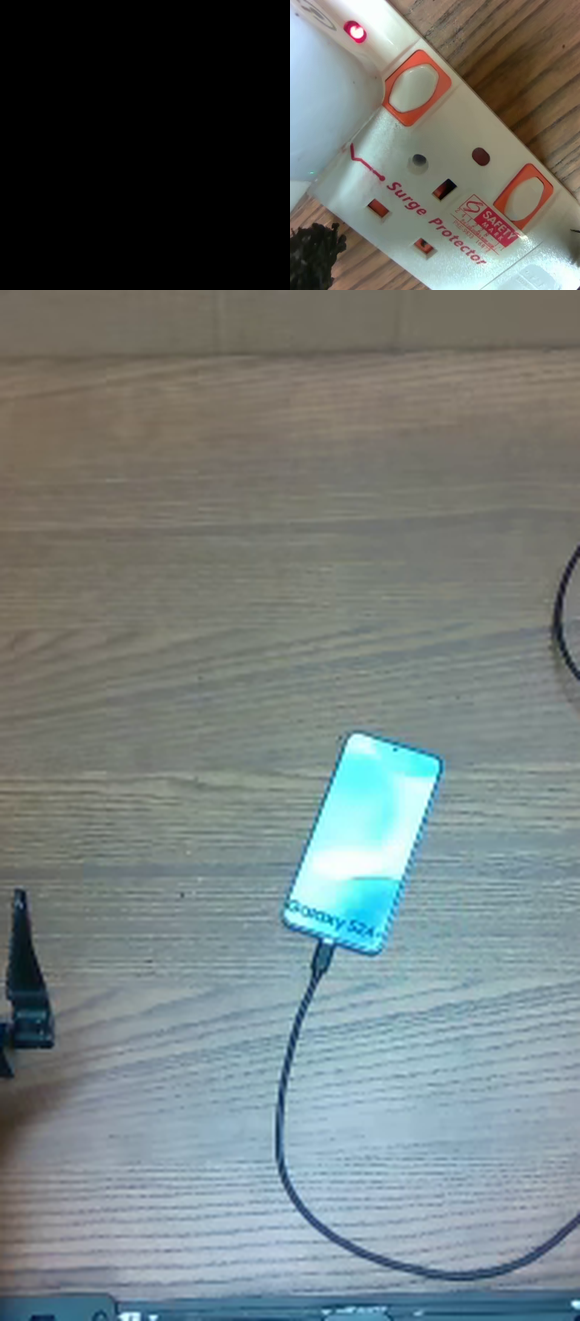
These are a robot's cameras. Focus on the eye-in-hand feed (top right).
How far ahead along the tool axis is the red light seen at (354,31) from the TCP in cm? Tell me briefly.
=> Still 1.0 cm.
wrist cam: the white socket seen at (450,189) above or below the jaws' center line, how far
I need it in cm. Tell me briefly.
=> Move 1.9 cm up.
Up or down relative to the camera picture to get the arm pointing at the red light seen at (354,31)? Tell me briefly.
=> The answer is up.
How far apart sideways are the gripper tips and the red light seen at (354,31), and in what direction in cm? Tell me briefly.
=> Roughly 3.1 cm left for the red light seen at (354,31).
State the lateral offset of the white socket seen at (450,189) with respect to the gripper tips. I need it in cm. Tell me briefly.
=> Roughly 0.4 cm left.
